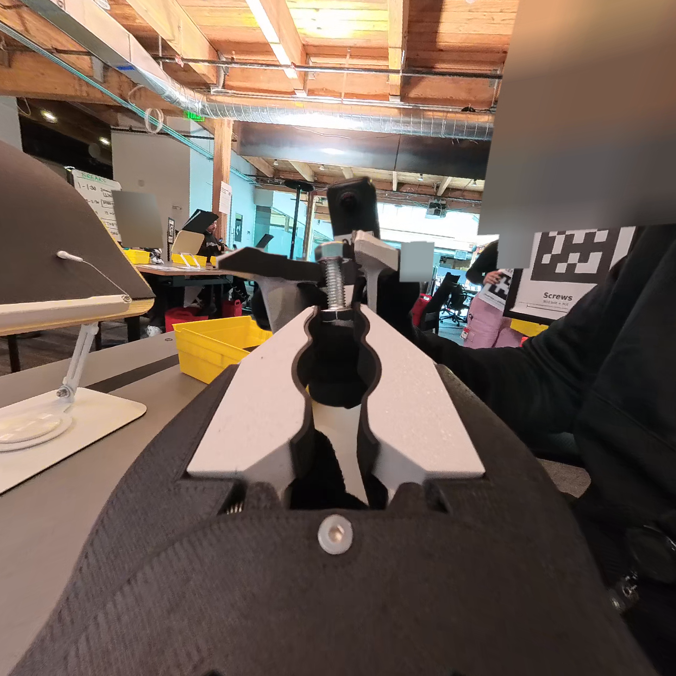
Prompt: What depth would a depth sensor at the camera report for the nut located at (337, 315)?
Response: 0.14 m

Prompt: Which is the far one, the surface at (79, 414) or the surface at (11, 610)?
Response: the surface at (79, 414)

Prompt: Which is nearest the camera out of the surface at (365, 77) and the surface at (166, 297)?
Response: the surface at (166, 297)

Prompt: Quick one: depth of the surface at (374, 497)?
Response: 0.33 m

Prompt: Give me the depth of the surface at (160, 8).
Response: 2.96 m

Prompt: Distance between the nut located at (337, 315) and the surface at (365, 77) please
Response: 4.74 m

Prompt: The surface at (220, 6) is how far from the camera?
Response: 3.07 m

